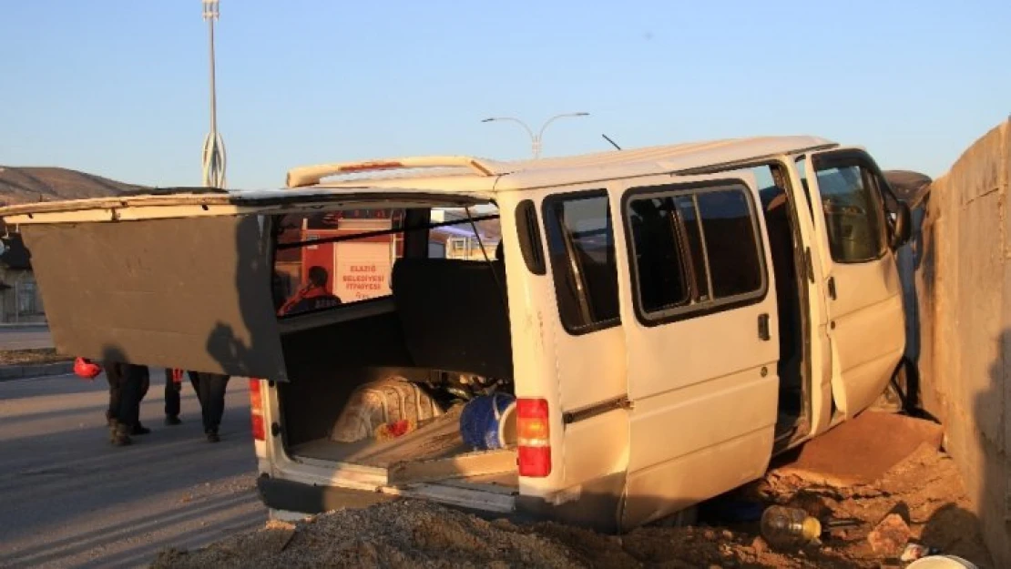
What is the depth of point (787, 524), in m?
6.145
